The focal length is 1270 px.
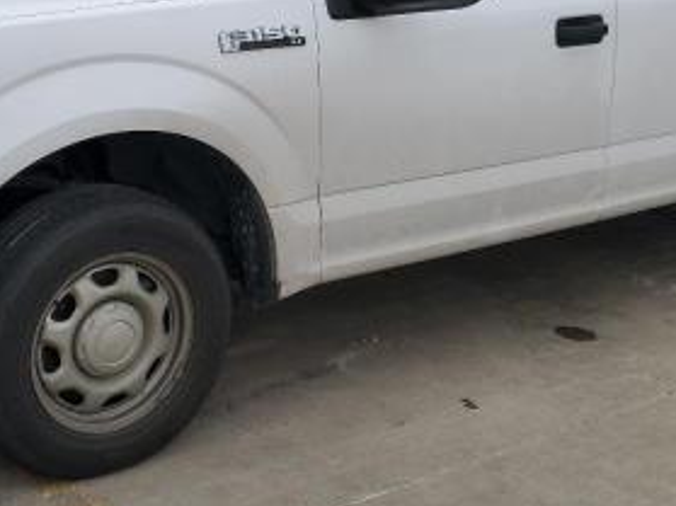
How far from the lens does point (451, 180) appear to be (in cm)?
409

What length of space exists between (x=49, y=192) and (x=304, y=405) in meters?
1.21

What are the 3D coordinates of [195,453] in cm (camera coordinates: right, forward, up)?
(-42, 376, -59)

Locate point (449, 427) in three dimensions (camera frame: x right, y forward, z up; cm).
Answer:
(35, 401, -54)

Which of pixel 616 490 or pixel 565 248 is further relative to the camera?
pixel 565 248

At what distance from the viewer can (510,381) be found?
4397mm

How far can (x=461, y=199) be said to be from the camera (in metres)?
4.14

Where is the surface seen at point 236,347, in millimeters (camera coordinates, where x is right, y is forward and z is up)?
(-369, 4612, -340)

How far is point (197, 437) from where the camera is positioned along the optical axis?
3.87m

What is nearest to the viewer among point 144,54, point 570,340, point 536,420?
point 144,54

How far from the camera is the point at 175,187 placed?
3.82m

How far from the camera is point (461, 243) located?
13.9 ft

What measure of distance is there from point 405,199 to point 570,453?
914 mm

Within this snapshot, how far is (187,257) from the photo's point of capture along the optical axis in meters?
3.49

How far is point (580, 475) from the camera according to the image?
372 cm

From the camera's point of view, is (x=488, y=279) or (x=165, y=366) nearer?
(x=165, y=366)

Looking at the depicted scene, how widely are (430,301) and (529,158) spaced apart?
1.04m

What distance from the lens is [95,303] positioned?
3.39 meters

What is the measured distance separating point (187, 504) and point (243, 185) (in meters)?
0.92

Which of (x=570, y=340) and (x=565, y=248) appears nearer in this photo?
(x=570, y=340)

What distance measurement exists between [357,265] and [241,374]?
0.67m

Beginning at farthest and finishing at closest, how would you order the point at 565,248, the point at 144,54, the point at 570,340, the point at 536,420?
1. the point at 565,248
2. the point at 570,340
3. the point at 536,420
4. the point at 144,54

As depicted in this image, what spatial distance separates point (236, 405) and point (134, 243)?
3.05 ft
